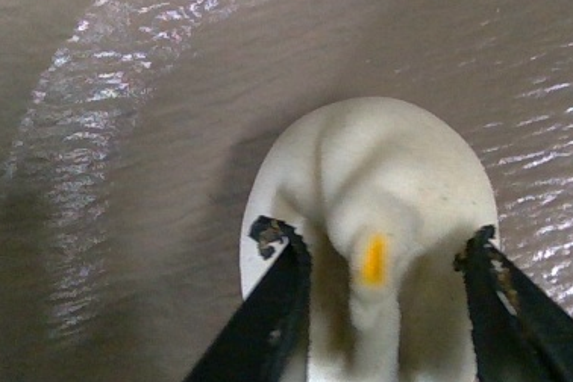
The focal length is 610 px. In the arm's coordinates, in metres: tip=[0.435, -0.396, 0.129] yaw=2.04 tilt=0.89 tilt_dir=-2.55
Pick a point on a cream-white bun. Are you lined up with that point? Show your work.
Cream-white bun: at (385, 193)
Going straight down, the gripper lands at: (379, 257)
Error right in the image ~ 0.001 m
Error up in the image ~ 0.008 m
Image right, in the arm's axes = (cos(yaw), sin(yaw)) = (cos(2.04), sin(2.04)) = (-0.452, 0.892)
Image up, in the arm's axes = (-sin(yaw), cos(yaw)) = (-0.892, -0.452)
Move = error right * image right + error up * image up = 0.001 * (-0.452, 0.892) + 0.008 * (-0.892, -0.452) = (-0.008, -0.003) m
Goal = tip + move = (0.435, -0.396) + (-0.008, -0.003) = (0.427, -0.399) m
Distance to move = sqrt((-0.008)**2 + (-0.003)**2) = 0.009 m
Lined up (within 0.02 m)? 0.009 < 0.02, so yes
